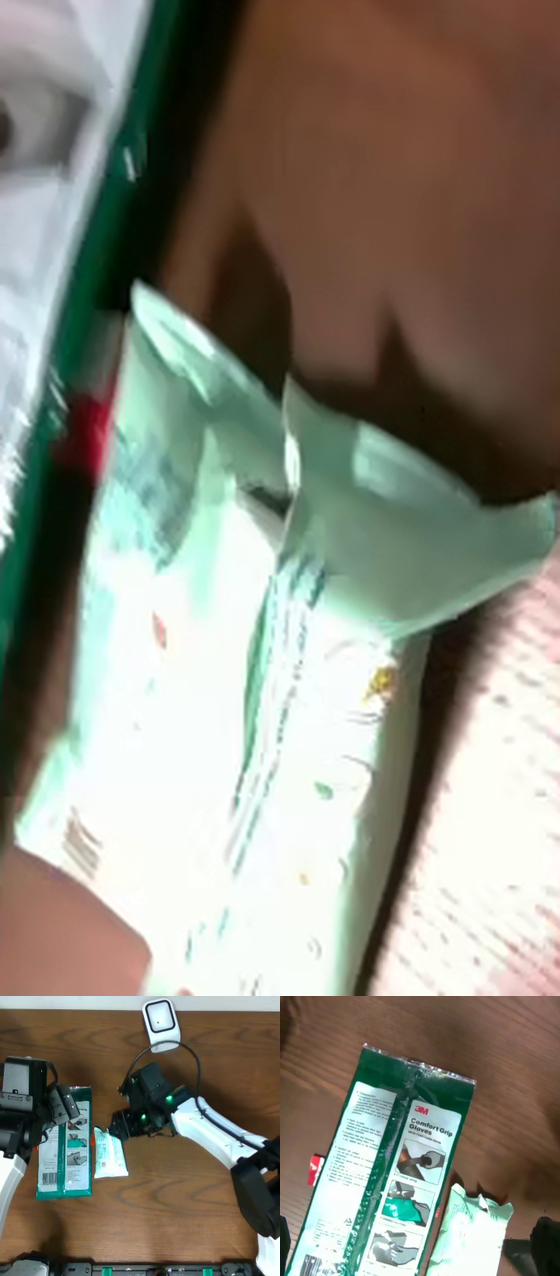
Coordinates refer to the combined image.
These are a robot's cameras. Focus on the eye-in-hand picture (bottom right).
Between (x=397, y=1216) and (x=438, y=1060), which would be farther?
(x=438, y=1060)

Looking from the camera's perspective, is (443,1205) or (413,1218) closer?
(413,1218)

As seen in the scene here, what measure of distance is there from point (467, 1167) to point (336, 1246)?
0.573 ft

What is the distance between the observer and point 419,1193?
295 millimetres

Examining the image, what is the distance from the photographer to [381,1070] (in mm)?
314

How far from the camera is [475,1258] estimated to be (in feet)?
0.97

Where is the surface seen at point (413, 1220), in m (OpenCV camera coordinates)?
(-0.007, 0.092, 0.291)

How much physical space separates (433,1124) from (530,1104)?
0.468 feet

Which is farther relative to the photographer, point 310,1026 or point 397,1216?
point 310,1026

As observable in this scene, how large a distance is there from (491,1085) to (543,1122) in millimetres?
83

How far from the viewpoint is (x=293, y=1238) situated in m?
0.29

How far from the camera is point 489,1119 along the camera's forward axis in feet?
1.14

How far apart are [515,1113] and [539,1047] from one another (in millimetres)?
101

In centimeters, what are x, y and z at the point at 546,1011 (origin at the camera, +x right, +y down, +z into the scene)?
(17.7, -17.5, 38.2)

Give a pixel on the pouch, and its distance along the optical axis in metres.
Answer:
(468,1239), 0.296 metres

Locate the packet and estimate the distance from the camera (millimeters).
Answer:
[382,1177], 292 millimeters

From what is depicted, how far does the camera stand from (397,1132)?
301 mm

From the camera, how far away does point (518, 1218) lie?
0.34m

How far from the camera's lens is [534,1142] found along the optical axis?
35.2 cm
